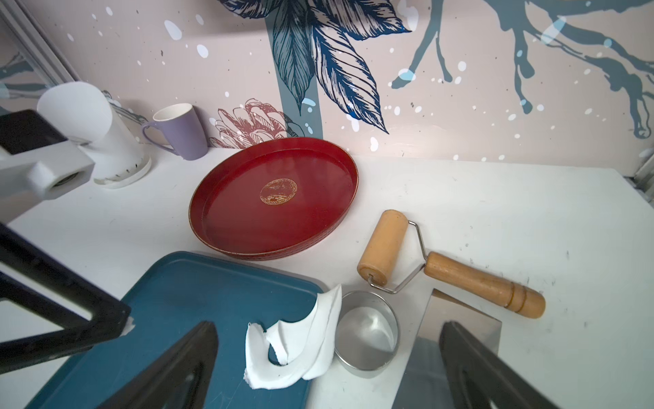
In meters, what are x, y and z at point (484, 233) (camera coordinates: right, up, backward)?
(0.222, -0.043, -0.326)

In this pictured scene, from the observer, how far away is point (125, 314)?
0.411ft

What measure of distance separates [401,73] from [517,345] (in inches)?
15.60

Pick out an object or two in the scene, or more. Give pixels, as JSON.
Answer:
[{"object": "steel ring cutter", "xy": [366, 337]}]

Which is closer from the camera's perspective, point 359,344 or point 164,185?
point 359,344

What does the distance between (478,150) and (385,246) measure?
12.24 inches

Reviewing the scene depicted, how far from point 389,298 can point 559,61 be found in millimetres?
421

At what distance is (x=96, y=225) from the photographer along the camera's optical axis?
427 millimetres

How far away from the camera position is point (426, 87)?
1.356 feet

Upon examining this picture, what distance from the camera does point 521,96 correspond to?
38.5cm

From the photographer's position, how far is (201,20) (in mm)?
429

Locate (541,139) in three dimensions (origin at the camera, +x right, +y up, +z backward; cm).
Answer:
(38.3, 10.4, -41.0)

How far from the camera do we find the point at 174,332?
0.270 metres

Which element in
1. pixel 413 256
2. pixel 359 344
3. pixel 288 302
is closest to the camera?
pixel 359 344

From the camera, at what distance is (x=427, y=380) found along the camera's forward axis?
21.9 centimetres

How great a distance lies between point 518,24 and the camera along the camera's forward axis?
33.4 cm

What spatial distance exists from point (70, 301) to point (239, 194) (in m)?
0.341

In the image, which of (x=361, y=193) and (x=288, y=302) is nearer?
(x=288, y=302)
